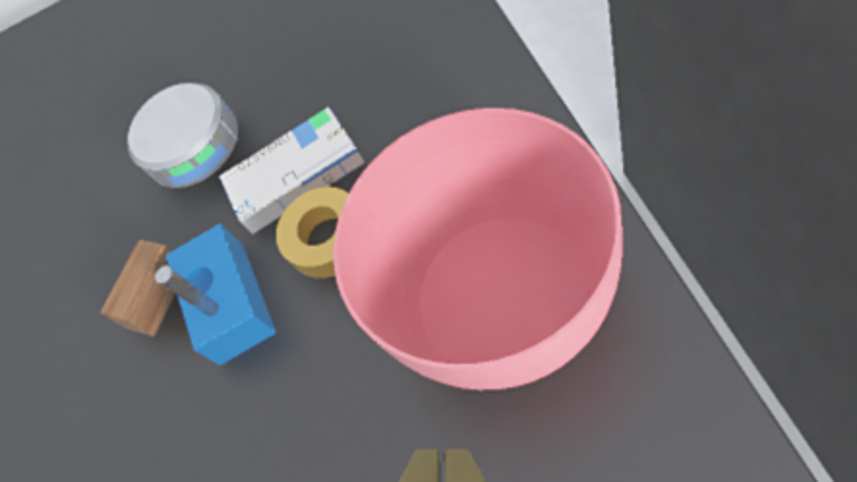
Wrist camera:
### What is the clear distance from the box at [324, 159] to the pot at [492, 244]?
roughly 8 centimeters

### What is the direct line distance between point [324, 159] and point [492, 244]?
roughly 14 centimeters

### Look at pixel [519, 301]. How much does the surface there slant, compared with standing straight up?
roughly 90 deg

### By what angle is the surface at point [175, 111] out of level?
roughly 0 deg

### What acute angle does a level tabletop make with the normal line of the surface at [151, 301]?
roughly 0 deg

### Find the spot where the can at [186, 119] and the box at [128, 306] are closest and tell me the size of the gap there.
roughly 6 centimeters

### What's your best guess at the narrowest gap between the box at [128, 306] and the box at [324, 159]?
roughly 5 centimeters

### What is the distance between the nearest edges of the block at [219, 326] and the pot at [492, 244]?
roughly 9 centimeters

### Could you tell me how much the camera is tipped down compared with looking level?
roughly 58 deg

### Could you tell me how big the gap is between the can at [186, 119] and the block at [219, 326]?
roughly 7 centimeters

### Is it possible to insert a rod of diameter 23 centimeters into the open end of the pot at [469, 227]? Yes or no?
no

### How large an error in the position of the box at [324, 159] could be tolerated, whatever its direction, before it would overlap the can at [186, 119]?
roughly 2 centimeters

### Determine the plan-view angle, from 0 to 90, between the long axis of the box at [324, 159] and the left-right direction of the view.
roughly 29 deg

